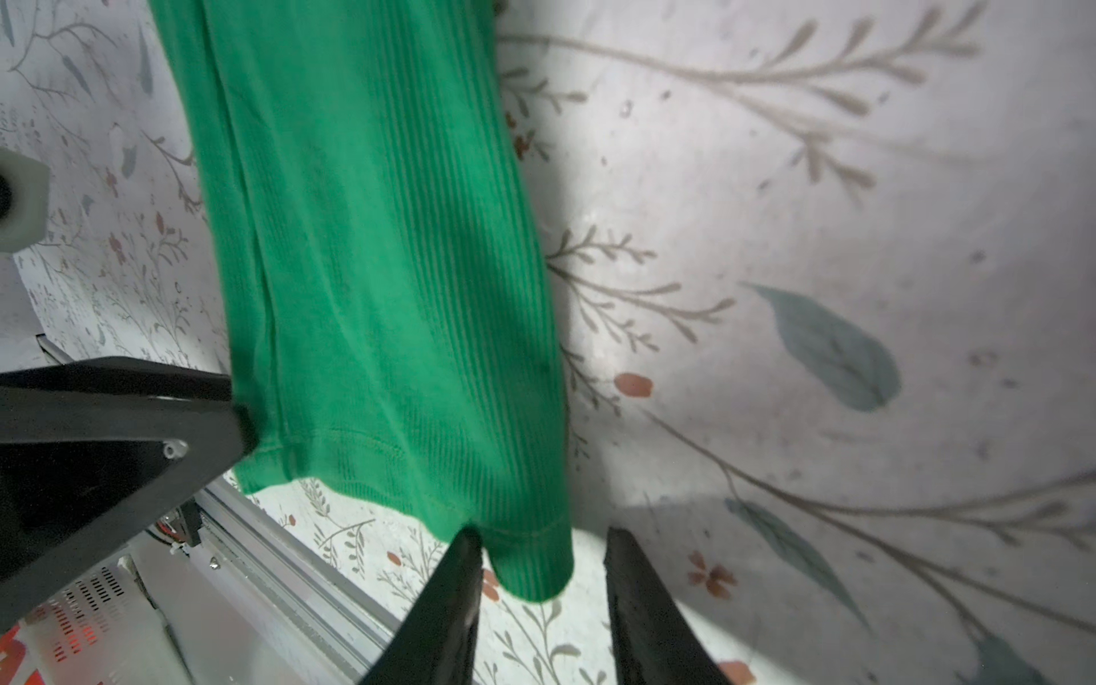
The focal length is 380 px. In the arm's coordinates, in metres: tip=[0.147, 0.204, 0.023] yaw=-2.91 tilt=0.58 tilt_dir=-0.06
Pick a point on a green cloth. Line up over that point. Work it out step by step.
Green cloth: at (397, 367)
Going straight down, the gripper lands at: (540, 551)
Error right in the picture ≈ -0.039 m
Error up in the picture ≈ 0.040 m
Picture right, in the arm's axes = (cos(yaw), sin(yaw)) = (cos(-2.91), sin(-2.91)) = (-0.973, -0.230)
Picture up, in the arm's axes = (-sin(yaw), cos(yaw)) = (0.230, -0.973)
Move = error right × picture right + error up × picture up = -0.039 × (-0.973, -0.230) + 0.040 × (0.230, -0.973) = (0.047, -0.030) m
New position = tip + move = (0.147, 0.204) + (0.047, -0.030) = (0.194, 0.174) m
Distance to move = √(0.047² + (-0.030)²) = 0.056 m
Lined up already (within 0.02 m)? 0.056 ≥ 0.02, so no
